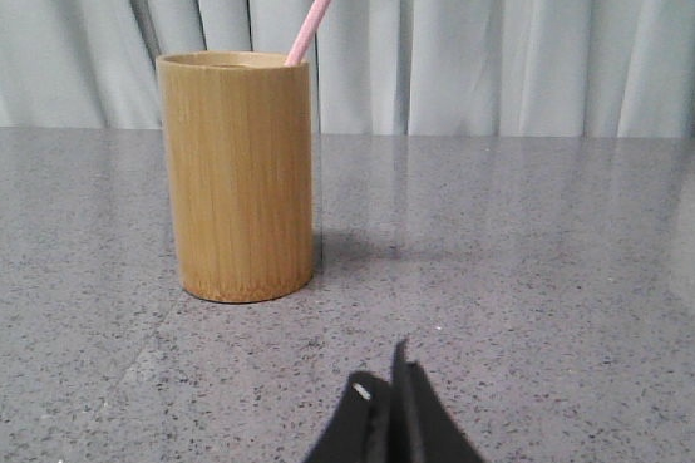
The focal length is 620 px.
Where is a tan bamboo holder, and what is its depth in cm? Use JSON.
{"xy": [238, 177], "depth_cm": 32.5}
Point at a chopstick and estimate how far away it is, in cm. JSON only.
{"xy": [319, 13], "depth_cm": 32.1}
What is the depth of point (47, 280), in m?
0.38
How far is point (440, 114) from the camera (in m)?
0.75
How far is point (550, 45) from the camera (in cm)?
70.6
